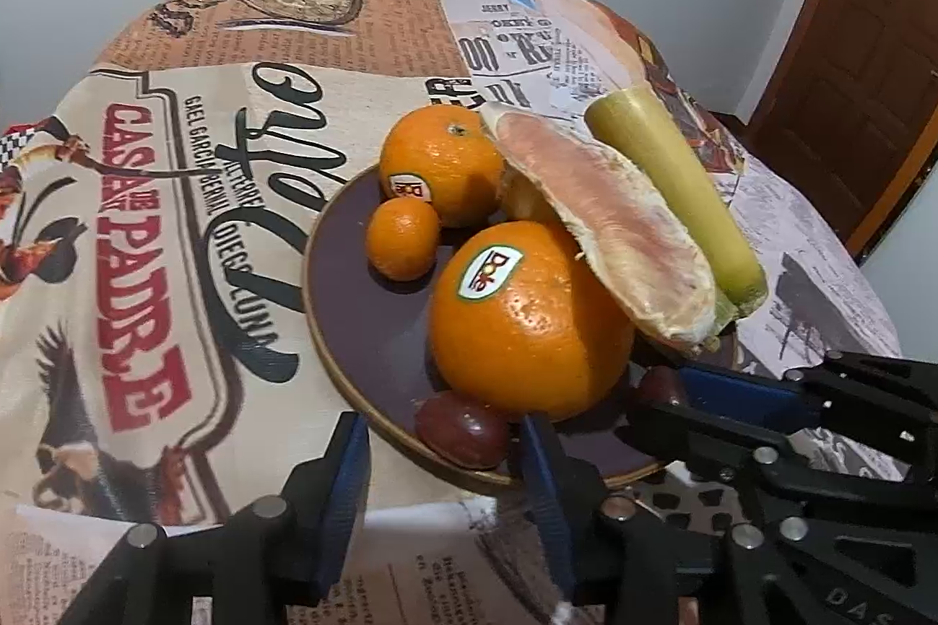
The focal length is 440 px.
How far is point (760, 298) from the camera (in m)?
0.156
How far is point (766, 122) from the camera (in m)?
1.543
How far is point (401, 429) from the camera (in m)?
0.129
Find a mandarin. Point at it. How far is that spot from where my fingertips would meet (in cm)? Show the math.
Where the fingertips would meet: at (446, 426), depth ~ 13.1 cm
Mandarin: at (404, 239), depth ~ 16.8 cm
Ahead = object depth - fingertip depth = 16.8 - 13.1 = 3.7 cm
Right of the fingertips ~ -1.6 cm
Down from the fingertips ~ -6.2 cm
Straight-line distance = sqrt(ahead**2 + right**2 + down**2) = sqrt(3.7**2 + (-1.6)**2 + (-6.2)**2) = 7.4 cm
